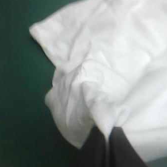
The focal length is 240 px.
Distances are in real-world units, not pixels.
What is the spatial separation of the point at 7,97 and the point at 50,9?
0.13m

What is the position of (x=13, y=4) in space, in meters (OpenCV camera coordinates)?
(-0.093, -0.106, 0.341)

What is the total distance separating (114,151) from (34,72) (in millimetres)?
233

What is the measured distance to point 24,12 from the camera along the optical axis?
33.7 centimetres

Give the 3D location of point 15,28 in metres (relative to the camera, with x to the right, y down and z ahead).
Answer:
(-0.088, -0.072, 0.330)

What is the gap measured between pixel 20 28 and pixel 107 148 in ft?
0.87

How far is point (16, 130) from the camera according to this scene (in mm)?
288

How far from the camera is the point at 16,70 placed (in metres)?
0.31

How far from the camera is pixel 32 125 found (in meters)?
0.29

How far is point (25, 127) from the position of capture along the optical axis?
288 mm

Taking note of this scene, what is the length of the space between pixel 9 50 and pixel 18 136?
109 millimetres

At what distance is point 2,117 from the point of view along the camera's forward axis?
0.29 m

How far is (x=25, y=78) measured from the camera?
308mm

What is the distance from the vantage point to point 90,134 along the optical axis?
107mm

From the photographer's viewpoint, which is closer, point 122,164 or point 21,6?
point 122,164

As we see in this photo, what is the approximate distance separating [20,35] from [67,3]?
0.250 ft

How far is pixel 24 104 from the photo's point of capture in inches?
11.69

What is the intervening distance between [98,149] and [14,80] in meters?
0.23

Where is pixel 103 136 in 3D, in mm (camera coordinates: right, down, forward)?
(9, 23, 104)
